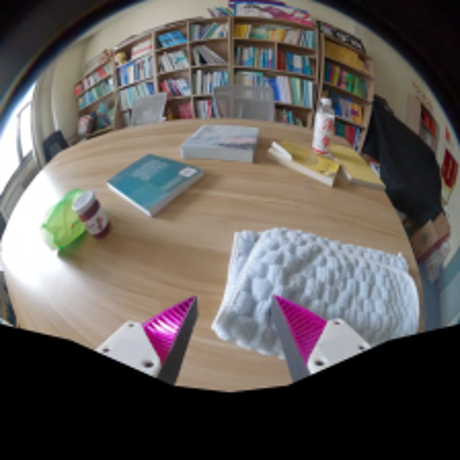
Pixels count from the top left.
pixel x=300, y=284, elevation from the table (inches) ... 1.8
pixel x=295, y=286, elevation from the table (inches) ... 1.8
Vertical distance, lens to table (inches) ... 9.6
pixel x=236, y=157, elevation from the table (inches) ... 0.6
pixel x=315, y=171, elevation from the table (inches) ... 0.8
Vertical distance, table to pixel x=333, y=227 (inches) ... 0.0
